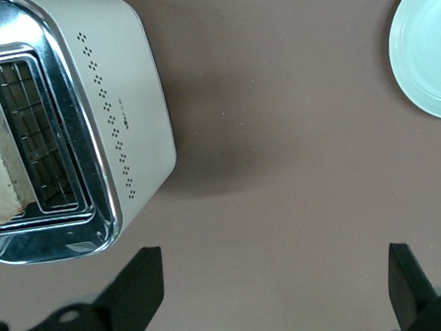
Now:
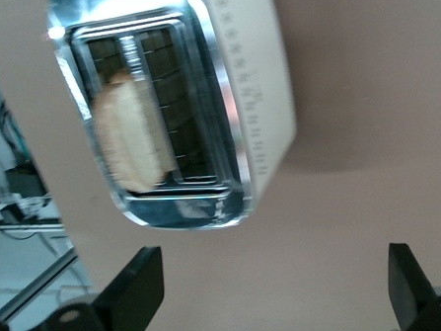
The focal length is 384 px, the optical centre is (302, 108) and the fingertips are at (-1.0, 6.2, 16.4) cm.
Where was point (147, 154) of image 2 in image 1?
[0, 186]
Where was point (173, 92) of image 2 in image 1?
[35, 123]
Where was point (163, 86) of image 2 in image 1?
[23, 118]
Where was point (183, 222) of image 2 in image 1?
[47, 254]
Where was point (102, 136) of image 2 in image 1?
out of view
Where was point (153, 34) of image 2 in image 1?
[8, 67]
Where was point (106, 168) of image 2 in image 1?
out of view
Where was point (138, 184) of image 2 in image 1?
out of view
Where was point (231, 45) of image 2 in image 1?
[88, 77]
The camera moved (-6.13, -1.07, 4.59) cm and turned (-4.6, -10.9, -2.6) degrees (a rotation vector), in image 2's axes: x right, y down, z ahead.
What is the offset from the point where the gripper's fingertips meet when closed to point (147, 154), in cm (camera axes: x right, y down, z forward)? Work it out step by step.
Match in image 1: (0, 186)
Lens distortion: small
With the camera's turn undone = (0, 186) rotated by (4.6, 10.9, 2.6) degrees = (104, 137)
Shift in x = 104 − 147 = -43 px
Pixels from centre = 104 − 302 = -198 px
Depth = (focal length × move right − pixels from centre × move ahead) ÷ shift = (384 × (-6.13) − (-198) × 4.59) ÷ (-43) = (-2353.92 − (-908.82)) ÷ (-43) = -1445.1 ÷ (-43) = 33.6 cm
Right of the camera = (x − centre x) × depth ÷ focal length = (147 − 302) × 33.6 ÷ 384 = -13.6 cm
Down from the camera = (y − centre y) × depth ÷ focal length = (154 − 108) × 33.6 ÷ 384 = 4.0 cm
From the fingertips = (right, down, depth) − fingertips = (-13.6, 4.0, 33.6) − (-1.0, 6.2, 16.4) = (-12.6, -2.2, 17.2) cm
Would closing now pinch that exact spot? no
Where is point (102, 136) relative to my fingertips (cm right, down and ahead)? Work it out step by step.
Match in image 1: out of view, so can't triangulate
Depth ≈ 29.5 cm
Right of the camera = (x − centre x) × depth ÷ focal length = (102 − 302) × 29.5 ÷ 384 = -15.4 cm
Down from the camera = (y − centre y) × depth ÷ focal length = (136 − 108) × 29.5 ÷ 384 = 2.2 cm
From the fingertips = (right, down, depth) − fingertips = (-15.4, 2.2, 29.5) − (-1.0, 6.2, 16.4) = (-14.4, -4.0, 13.1) cm
Would closing now pinch that exact spot? no
